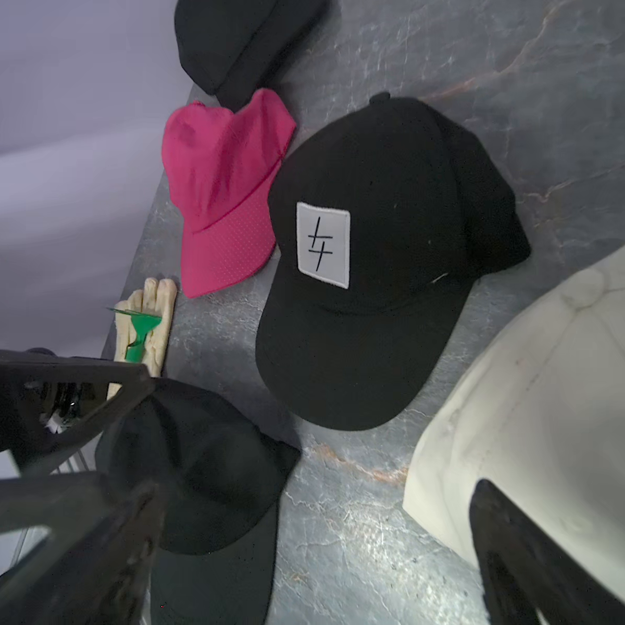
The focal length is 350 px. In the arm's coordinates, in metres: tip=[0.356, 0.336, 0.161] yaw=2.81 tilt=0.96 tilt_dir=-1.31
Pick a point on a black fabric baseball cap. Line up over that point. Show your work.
Black fabric baseball cap: at (390, 198)
Going straight down, the gripper lands at: (437, 466)
Offset right in the image ~ -0.014 m
Offset up in the image ~ 0.139 m
Image right, in the arm's axes = (cos(yaw), sin(yaw)) = (cos(2.81), sin(2.81)) = (-0.946, 0.326)
Image up, in the arm's axes = (-sin(yaw), cos(yaw)) = (-0.326, -0.946)
Move = offset right * image right + offset up * image up = -0.014 * (-0.946, 0.326) + 0.139 * (-0.326, -0.946) = (-0.032, -0.136) m
Goal = tip + move = (0.356, 0.336) + (-0.032, -0.136) = (0.324, 0.200) m
Length of the move = sqrt((-0.032)**2 + (-0.136)**2) = 0.140 m
Lined up already (within 0.02 m)? 0.140 >= 0.02, so no
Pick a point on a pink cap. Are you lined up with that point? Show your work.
Pink cap: at (224, 150)
Going straight down, the gripper lands at: (437, 466)
Offset right in the image ~ -0.183 m
Offset up in the image ~ 0.252 m
Image right, in the arm's axes = (cos(yaw), sin(yaw)) = (cos(2.81), sin(2.81)) = (-0.946, 0.326)
Image up, in the arm's axes = (-sin(yaw), cos(yaw)) = (-0.326, -0.946)
Move = offset right * image right + offset up * image up = -0.183 * (-0.946, 0.326) + 0.252 * (-0.326, -0.946) = (0.091, -0.298) m
Goal = tip + move = (0.356, 0.336) + (0.091, -0.298) = (0.447, 0.038) m
Length of the move = sqrt(0.091**2 + (-0.298)**2) = 0.312 m
Lined up (within 0.02 m)? 0.312 >= 0.02, so no
